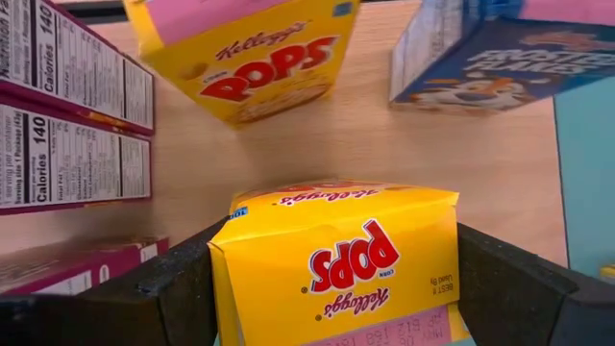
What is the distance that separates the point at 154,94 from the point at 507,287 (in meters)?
0.221

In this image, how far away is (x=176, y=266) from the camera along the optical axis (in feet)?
0.227

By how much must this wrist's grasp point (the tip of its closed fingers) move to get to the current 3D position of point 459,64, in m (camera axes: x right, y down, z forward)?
(0.052, -0.065, 0.018)

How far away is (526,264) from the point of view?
7.0cm

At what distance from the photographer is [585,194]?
0.257 m

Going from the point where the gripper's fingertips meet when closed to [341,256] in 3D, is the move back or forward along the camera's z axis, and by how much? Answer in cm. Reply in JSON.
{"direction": "back", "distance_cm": 3.1}

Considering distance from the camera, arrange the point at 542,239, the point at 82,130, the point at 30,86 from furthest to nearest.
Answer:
the point at 542,239, the point at 82,130, the point at 30,86

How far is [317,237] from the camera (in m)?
0.078

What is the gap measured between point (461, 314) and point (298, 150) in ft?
0.474

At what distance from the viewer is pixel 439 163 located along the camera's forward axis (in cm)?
21.3

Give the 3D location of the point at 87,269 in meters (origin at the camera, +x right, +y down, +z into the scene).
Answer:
(-0.094, 0.039, 0.130)

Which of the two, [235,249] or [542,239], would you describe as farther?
[542,239]

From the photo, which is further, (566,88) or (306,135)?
(306,135)

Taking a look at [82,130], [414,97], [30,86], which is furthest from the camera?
[414,97]

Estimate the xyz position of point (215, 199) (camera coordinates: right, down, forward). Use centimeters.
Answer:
(-6.4, 1.6, 21.1)

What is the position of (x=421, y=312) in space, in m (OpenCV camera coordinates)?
(0.031, 0.038, 0.085)

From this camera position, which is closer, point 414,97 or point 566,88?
point 566,88

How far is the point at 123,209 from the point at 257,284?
0.177m

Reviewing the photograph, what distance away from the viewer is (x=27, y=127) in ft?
0.381

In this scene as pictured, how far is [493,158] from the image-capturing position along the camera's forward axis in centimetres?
21.3

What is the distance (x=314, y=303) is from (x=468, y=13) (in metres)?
0.105

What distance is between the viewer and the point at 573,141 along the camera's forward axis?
25.7cm

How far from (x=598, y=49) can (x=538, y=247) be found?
0.151 m

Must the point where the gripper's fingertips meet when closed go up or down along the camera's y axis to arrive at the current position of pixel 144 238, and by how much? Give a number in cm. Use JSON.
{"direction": "down", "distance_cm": 2.1}

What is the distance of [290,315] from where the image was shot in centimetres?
7.5

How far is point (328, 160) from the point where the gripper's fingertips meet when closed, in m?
0.107

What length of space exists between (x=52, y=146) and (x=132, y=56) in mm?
110
